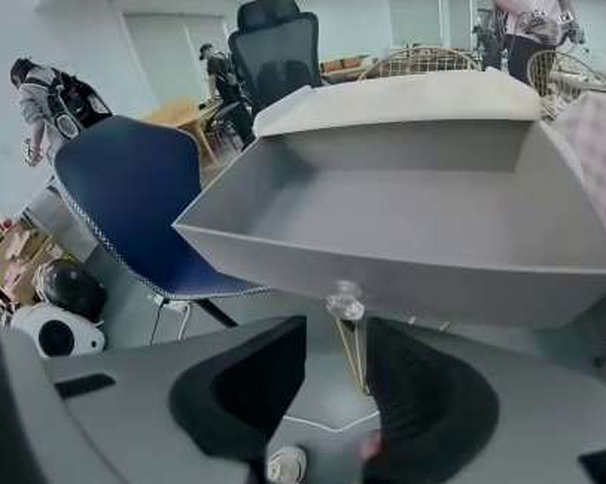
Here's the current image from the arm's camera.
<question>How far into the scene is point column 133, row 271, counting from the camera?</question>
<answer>Point column 133, row 271 has a depth from the camera of 45.1 centimeters.</answer>
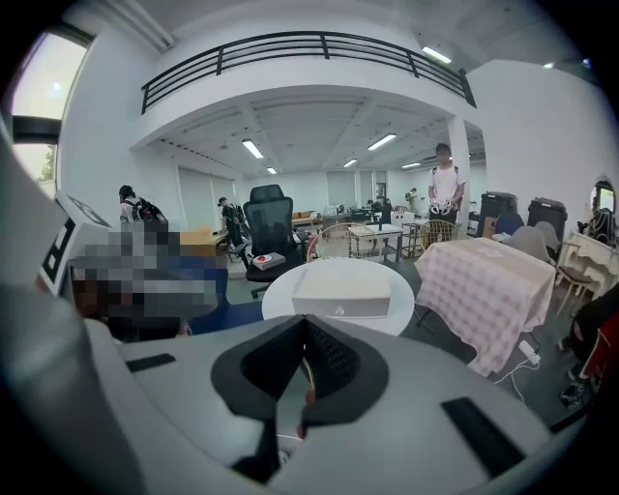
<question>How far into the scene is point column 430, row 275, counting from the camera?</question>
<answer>Point column 430, row 275 has a depth from the camera of 73.1 centimeters.</answer>
